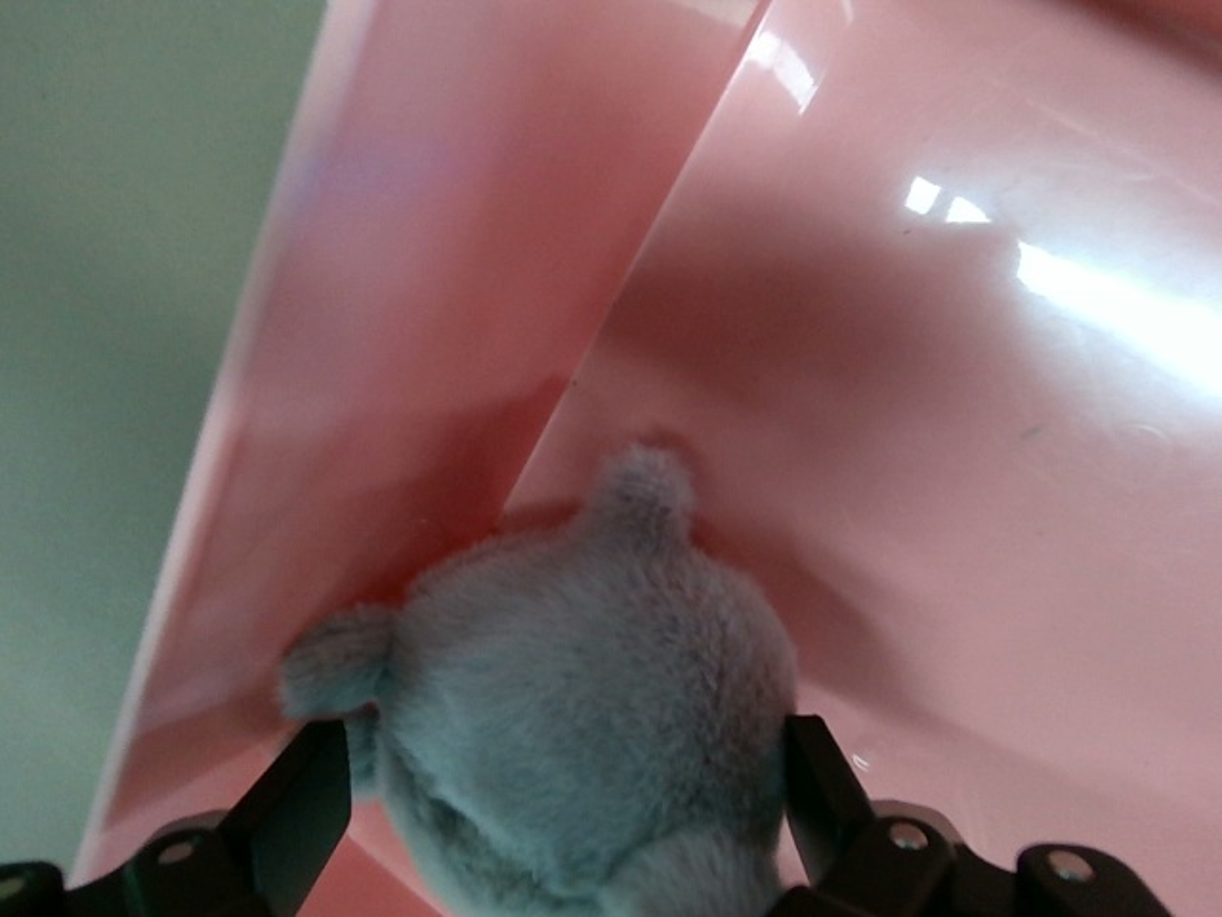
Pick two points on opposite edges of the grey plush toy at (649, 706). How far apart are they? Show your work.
True span: about 8.5 cm
Opposite edges: (407, 845), (783, 630)
Span in pixels = sqrt((783 - 407)^2 + (845 - 630)^2) = 433 px
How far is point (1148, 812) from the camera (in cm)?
15.9
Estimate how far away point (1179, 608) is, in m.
0.147
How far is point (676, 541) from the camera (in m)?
0.147
